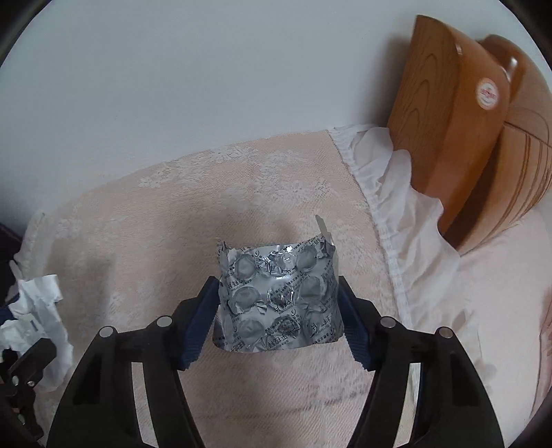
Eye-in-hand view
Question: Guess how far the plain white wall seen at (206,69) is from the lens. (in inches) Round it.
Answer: 6 in

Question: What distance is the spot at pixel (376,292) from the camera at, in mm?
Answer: 159 mm

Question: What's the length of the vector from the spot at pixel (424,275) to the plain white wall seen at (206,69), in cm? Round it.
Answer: 28 cm

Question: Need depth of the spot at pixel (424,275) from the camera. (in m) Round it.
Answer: 0.15 m

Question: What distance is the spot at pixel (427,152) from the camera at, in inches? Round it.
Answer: 7 in

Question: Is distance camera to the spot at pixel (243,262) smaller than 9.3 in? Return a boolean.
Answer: True

